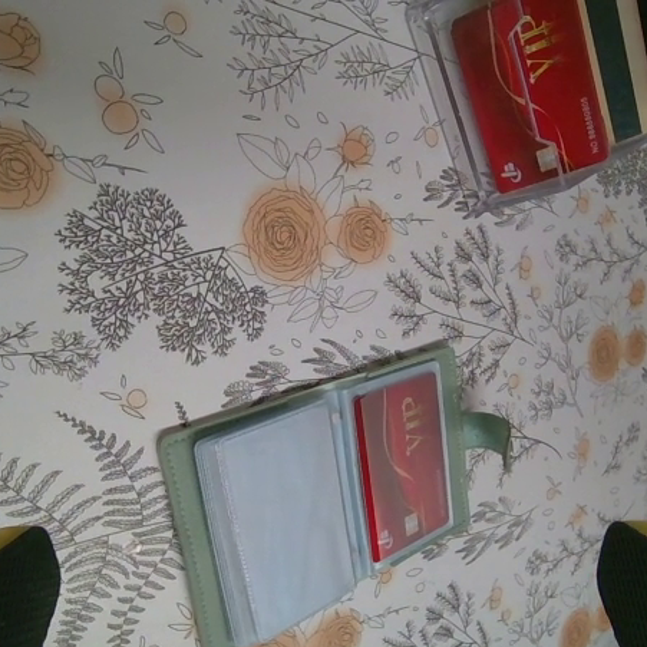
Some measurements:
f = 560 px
Relative to the red credit card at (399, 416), is the gripper positioned on the left or the right in this image?

left

Is the robot hand farther left than the sage-green folding card holder at (469, 429)? (yes/no)

yes

